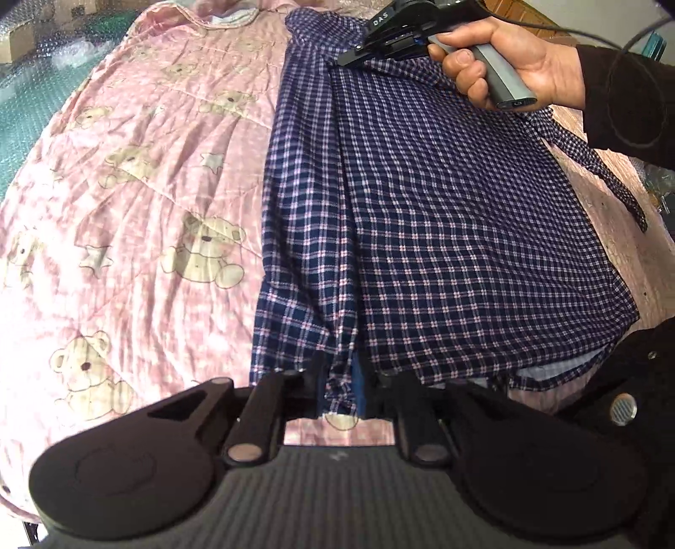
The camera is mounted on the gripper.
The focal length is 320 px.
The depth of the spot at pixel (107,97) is 284 mm.
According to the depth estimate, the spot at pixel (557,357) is 235 mm from the camera.
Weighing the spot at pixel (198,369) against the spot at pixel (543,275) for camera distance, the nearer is the spot at pixel (198,369).
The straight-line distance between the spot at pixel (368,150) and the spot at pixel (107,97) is 370 mm.
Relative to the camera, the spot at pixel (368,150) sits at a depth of 302 mm.
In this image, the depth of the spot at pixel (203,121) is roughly 290 mm.
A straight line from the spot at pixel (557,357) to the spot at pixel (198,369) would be 298 mm long.
